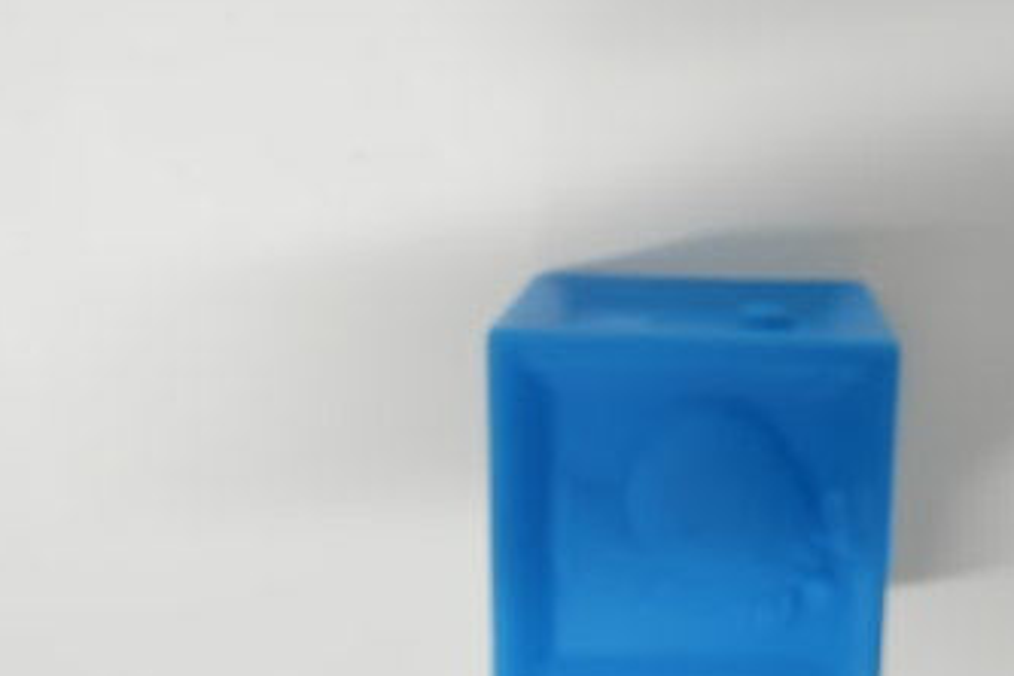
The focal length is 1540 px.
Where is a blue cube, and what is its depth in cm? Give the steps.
Position in the image: (692, 430)
Edge pixels: (491, 487), (890, 497)
Span in the image = √((890 − 491)² + (497 − 487)²) = 399 px
Physical span ≈ 5.2 cm
Depth = focal length × physical span ÷ span in the image = 1540 × 5.2 ÷ 399 = 20.1 cm
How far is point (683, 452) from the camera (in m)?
0.20
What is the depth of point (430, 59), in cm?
23.4
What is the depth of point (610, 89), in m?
0.23
